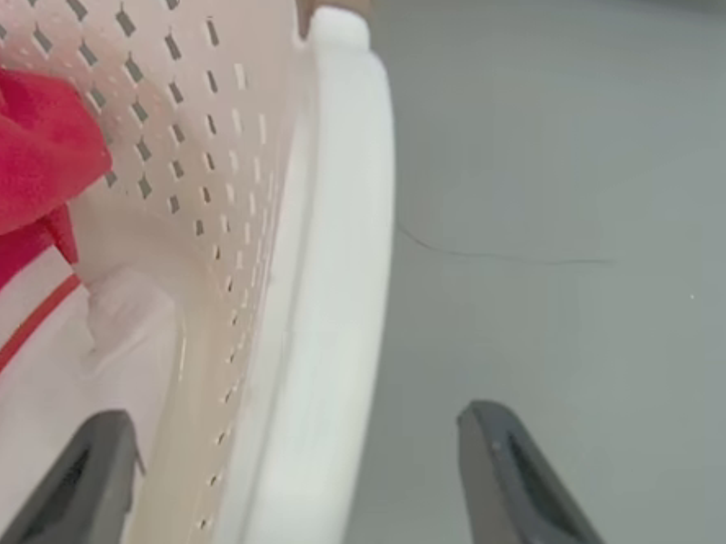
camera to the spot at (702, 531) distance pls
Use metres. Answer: 0.238 m
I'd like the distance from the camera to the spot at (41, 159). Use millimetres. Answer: 164 mm
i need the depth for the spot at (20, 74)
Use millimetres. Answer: 178 mm
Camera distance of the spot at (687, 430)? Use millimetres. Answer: 245 mm
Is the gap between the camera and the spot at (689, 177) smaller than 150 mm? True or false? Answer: false
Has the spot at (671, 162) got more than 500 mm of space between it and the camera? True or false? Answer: false
